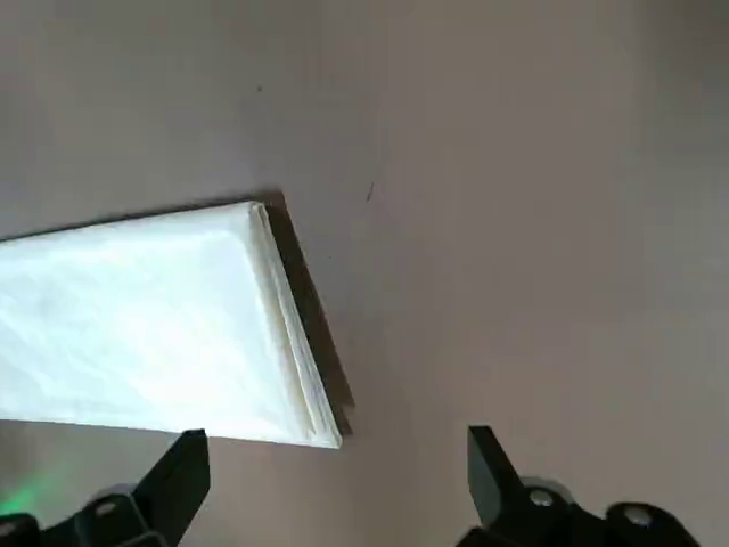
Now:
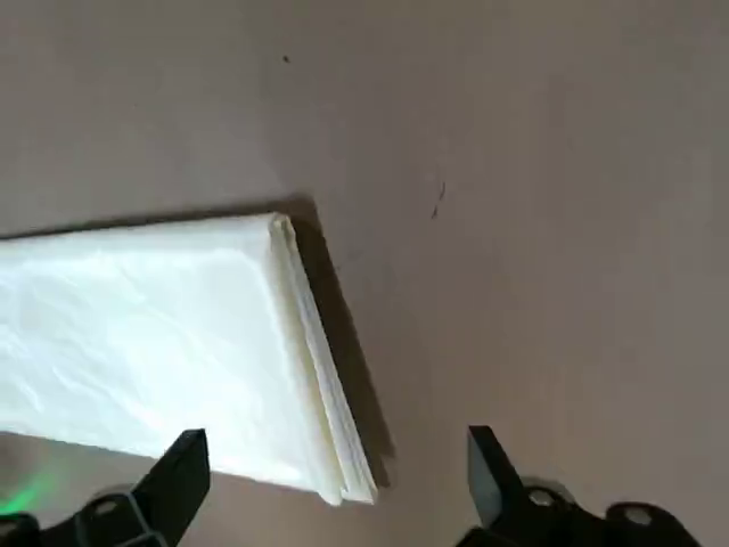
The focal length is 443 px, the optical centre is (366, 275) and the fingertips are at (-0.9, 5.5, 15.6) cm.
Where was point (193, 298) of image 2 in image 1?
[186, 276]
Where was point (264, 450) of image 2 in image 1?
[248, 409]
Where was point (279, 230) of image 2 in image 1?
[257, 215]
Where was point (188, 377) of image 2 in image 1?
[183, 349]
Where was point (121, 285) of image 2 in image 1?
[125, 269]
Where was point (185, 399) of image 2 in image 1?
[180, 369]
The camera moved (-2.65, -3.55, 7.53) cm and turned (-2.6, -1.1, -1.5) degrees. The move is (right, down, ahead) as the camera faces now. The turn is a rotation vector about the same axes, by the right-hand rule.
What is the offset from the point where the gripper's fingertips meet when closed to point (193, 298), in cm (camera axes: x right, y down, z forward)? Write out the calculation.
Match in image 1: (186, 276)
Lens distortion: small
Without the rotation = (186, 276) rotated by (2.6, 1.1, 1.5) degrees = (196, 251)
Parallax in y = 251 - 298 = -47 px
Pixels from centre = 251 - 275 = -24 px
Depth = (focal length * move down - pixels from centre * move ahead) / parallax = (443 * (-3.55) - (-24) * 7.53) / (-47) = (-1572.65 - (-180.72)) / (-47) = -1391.93 / (-47) = 29.6 cm
Right of the camera = (x - centre x) * depth / focal length = (193 - 366) * 29.6 / 443 = -11.6 cm
Down from the camera = (y - centre y) * depth / focal length = (298 - 275) * 29.6 / 443 = 1.5 cm
From the fingertips = (right, down, depth) - fingertips = (-11.6, 1.5, 29.6) - (-0.9, 5.5, 15.6) = (-10.7, -4.0, 14.0) cm
Between the fingers? no
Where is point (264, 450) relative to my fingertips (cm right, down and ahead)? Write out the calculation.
Match in image 1: (248, 409)
Lens distortion: small
Without the rotation = (248, 409) rotated by (2.6, 1.1, 1.5) degrees = (255, 384)
Parallax in y = 384 - 450 = -66 px
Pixels from centre = 384 - 275 = 109 px
Depth = (focal length * move down - pixels from centre * move ahead) / parallax = (443 * (-3.55) - 109 * 7.53) / (-66) = (-1572.65 - 820.77) / (-66) = -2393.42 / (-66) = 36.3 cm
Right of the camera = (x - centre x) * depth / focal length = (264 - 366) * 36.3 / 443 = -8.4 cm
Down from the camera = (y - centre y) * depth / focal length = (450 - 275) * 36.3 / 443 = 14.3 cm
From the fingertips = (right, down, depth) - fingertips = (-8.4, 14.3, 36.3) - (-0.9, 5.5, 15.6) = (-7.5, 8.8, 20.7) cm
Between the fingers? no
